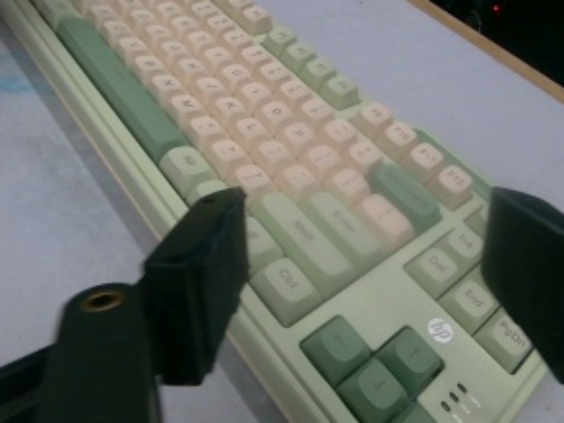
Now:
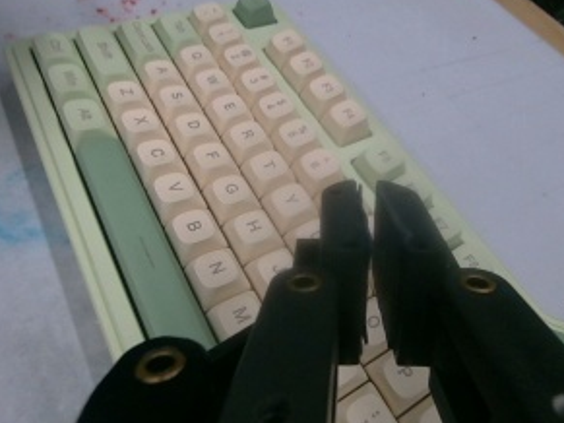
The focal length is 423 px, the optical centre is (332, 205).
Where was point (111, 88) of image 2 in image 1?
out of view
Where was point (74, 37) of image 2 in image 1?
out of view
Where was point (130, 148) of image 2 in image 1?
[97, 26]
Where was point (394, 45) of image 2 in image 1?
[297, 2]
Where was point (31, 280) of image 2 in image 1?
[28, 110]
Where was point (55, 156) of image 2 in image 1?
[40, 31]
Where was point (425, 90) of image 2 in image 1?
[322, 28]
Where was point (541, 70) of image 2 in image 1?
[414, 23]
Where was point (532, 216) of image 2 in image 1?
[402, 99]
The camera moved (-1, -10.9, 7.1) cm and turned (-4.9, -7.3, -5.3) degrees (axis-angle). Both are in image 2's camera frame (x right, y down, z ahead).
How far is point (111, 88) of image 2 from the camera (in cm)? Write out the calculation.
Same point in image 1: out of view, so can't triangulate
Depth ~ 18.1 cm
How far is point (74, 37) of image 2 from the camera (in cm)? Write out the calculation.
Same point in image 1: out of view, so can't triangulate
Depth ~ 20.3 cm
